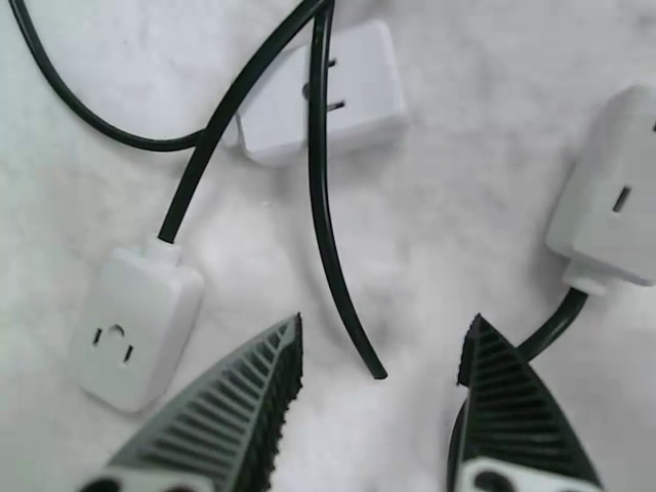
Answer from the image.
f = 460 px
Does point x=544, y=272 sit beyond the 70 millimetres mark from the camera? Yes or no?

Yes

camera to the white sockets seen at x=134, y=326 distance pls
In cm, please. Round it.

About 13 centimetres.

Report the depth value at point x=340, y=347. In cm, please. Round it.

Estimated at 14 centimetres.

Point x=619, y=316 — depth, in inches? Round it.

It's about 5 inches away.

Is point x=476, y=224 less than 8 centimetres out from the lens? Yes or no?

No

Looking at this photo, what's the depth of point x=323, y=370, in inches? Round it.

6 inches or so.

